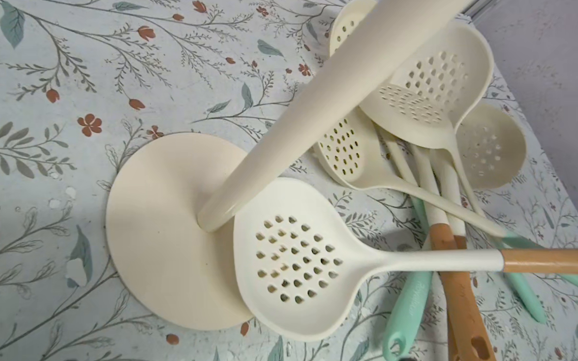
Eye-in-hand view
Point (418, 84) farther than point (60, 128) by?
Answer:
Roughly 21.6 cm.
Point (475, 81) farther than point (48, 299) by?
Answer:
Roughly 21.7 cm.
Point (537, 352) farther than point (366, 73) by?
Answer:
Roughly 25.9 cm.
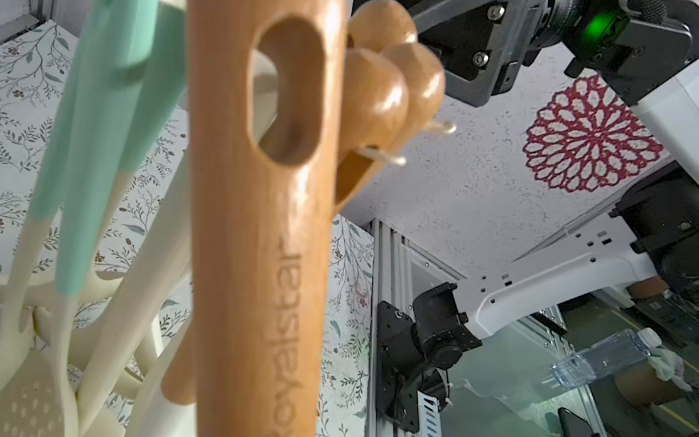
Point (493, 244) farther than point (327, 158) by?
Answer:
Roughly 89.1 cm.
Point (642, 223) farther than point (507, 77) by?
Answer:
Roughly 25.2 cm.
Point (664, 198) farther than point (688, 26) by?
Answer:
Roughly 17.3 cm.
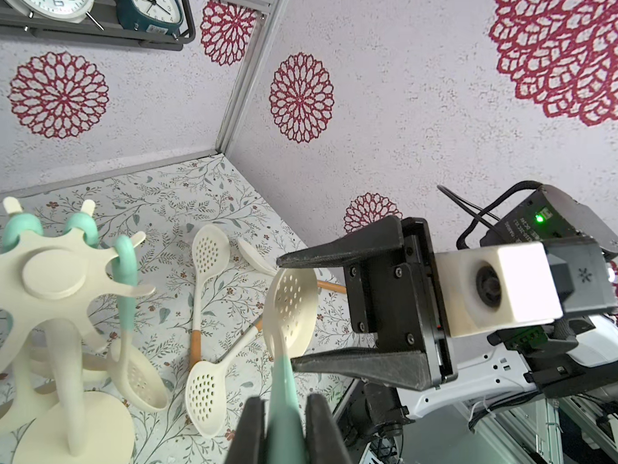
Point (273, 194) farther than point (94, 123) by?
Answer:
Roughly 35.0 cm.
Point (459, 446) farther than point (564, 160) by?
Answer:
Roughly 13.8 cm.
